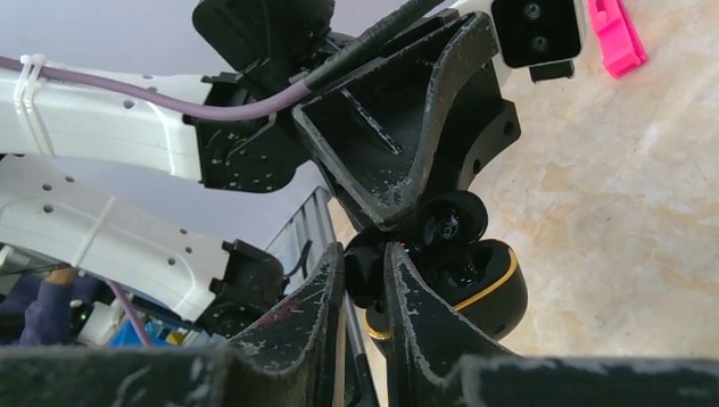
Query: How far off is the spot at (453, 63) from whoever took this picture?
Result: Roughly 20.9 cm
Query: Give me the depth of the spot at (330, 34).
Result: Roughly 29.8 cm
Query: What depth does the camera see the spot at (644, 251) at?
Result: Roughly 30.4 cm
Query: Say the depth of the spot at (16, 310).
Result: Roughly 128.3 cm
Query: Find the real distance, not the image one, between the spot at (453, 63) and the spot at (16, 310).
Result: Roughly 144.5 cm
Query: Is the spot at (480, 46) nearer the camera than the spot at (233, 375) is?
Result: No
